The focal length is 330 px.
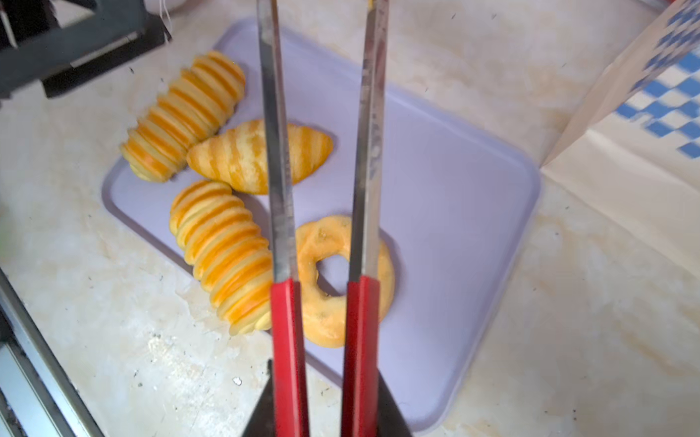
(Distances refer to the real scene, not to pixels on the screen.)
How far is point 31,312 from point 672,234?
580 millimetres

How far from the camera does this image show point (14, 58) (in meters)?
0.10

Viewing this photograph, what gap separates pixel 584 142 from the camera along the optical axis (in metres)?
0.29

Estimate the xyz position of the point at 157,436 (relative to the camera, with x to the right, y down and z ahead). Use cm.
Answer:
(-16.3, 17.1, 27.3)

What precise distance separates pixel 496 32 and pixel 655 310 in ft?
1.01

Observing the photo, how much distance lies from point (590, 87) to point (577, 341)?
25.5 centimetres

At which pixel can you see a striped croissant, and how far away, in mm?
(249, 155), 295 mm

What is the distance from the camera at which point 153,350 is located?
0.29m

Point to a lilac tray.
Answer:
(450, 204)

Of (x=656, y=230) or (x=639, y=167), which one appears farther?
(x=656, y=230)

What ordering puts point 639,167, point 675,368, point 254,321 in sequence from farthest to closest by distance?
point 675,368 > point 639,167 > point 254,321

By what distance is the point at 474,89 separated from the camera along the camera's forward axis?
1.237 ft

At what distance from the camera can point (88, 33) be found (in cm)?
10.9

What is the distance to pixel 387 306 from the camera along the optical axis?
0.29 metres

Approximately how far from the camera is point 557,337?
1.014ft

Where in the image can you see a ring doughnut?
(337, 276)

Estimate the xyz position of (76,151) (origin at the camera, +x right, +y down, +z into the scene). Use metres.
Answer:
(-0.301, -0.069, 0.339)

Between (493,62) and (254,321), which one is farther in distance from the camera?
(493,62)

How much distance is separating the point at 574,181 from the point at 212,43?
0.41 metres

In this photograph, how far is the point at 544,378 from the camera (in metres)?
0.30
